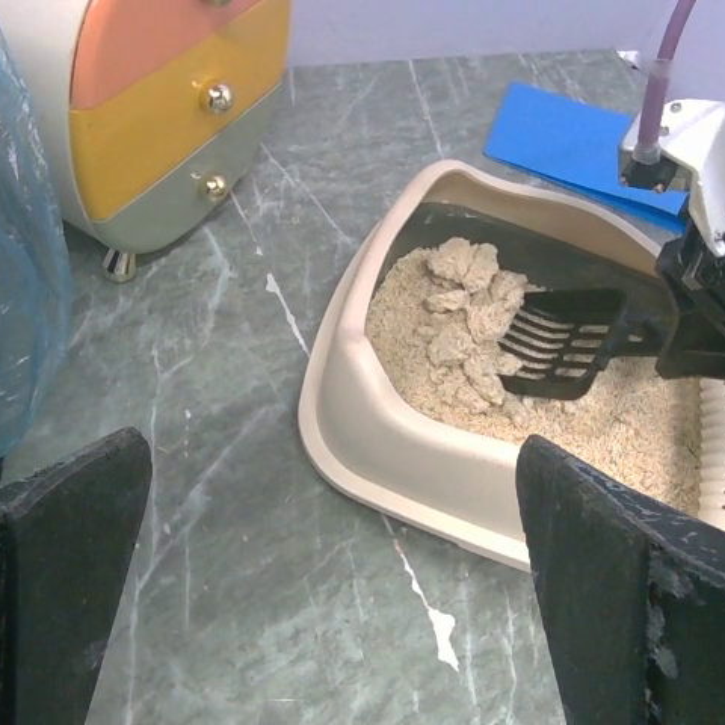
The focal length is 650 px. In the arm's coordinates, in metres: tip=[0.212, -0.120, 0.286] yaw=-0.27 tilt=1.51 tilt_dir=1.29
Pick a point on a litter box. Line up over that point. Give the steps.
Litter box: pixel (428, 472)
Where the gripper would land: (241, 675)
Offset right in the image ≈ 0.092 m
Offset up in the image ≈ 0.102 m
Image right, in the arm's axes = (cos(yaw), sin(yaw)) = (cos(-0.27), sin(-0.27)) = (0.964, -0.267)
Image up, in the arm's axes = (-sin(yaw), cos(yaw)) = (0.267, 0.964)
Move = offset right × image right + offset up × image up = 0.092 × (0.964, -0.267) + 0.102 × (0.267, 0.964) = (0.116, 0.074) m
New position = tip + move = (0.212, -0.120) + (0.116, 0.074) = (0.328, -0.046) m
Length of the move = √(0.116² + 0.074²) = 0.138 m
Lined up already (within 0.02 m)? 0.138 ≥ 0.02, so no
